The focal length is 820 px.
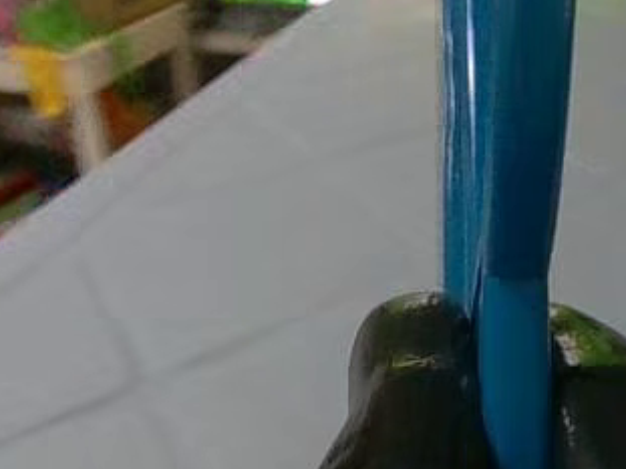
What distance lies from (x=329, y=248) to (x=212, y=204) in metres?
0.068

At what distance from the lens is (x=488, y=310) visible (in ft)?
0.235

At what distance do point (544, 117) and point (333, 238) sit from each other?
0.271 m

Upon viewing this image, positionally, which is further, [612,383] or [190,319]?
[190,319]

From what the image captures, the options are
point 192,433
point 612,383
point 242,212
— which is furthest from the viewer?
point 242,212

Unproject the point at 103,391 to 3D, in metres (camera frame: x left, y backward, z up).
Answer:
(0.062, -0.258, -0.047)

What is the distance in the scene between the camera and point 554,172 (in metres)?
0.069

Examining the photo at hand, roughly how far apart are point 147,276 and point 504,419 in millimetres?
262

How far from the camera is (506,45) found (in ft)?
0.219

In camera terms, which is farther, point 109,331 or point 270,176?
point 270,176

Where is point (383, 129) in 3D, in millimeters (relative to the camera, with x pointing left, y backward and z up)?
(-39, -443, 56)

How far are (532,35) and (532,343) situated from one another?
2.6 centimetres

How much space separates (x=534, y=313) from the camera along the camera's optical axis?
71 millimetres

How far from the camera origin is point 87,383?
26.3 cm

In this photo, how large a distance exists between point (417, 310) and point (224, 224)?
0.910 feet

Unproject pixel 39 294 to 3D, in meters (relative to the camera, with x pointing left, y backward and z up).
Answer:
(0.096, -0.312, -0.022)

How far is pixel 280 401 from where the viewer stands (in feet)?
0.811

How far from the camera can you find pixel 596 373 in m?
0.069

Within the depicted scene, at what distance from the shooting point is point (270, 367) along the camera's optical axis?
0.863 ft

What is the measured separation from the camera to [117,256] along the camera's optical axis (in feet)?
1.098

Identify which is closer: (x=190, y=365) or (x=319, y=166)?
(x=190, y=365)

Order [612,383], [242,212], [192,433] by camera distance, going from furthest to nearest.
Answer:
1. [242,212]
2. [192,433]
3. [612,383]

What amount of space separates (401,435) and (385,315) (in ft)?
0.067
